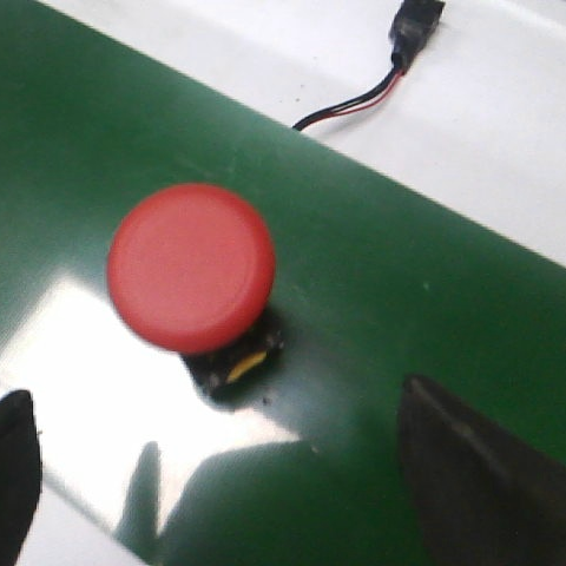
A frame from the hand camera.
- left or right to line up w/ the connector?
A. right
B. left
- A.
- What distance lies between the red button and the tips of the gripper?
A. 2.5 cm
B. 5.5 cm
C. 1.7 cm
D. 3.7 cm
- D.
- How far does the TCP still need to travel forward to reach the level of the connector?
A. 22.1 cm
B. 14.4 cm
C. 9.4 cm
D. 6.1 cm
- A.
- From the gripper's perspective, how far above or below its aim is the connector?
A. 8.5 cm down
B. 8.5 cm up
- B.
